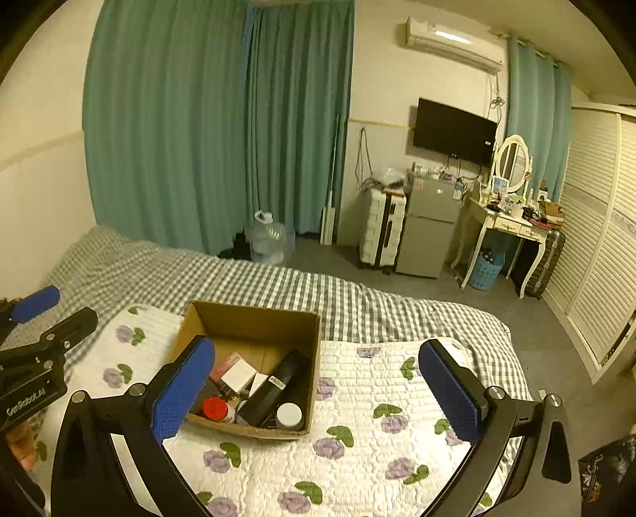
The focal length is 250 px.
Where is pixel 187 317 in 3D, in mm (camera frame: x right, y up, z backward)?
(-211, -80, -349)

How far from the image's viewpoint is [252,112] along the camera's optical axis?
1832 millimetres

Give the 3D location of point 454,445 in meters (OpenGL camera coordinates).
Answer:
(0.224, -0.293, -0.276)

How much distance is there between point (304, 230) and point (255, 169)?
76.7 cm

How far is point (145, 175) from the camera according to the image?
3.318 feet

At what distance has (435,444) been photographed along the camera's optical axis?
0.939ft

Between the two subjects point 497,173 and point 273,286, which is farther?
point 497,173

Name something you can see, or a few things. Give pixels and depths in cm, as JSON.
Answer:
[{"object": "cardboard box", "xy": [254, 322], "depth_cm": 40.0}]

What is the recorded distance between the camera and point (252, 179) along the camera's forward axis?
215.8cm

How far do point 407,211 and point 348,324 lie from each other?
1.416 metres

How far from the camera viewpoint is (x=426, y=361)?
0.092 metres

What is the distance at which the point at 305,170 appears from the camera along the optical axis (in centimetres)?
207.5

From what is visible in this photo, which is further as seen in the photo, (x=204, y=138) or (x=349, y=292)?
(x=204, y=138)

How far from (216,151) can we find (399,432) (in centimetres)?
194.7

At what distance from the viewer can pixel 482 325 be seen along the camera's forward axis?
50.3 centimetres

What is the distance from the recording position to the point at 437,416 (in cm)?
32.8

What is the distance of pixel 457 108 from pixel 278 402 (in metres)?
2.204
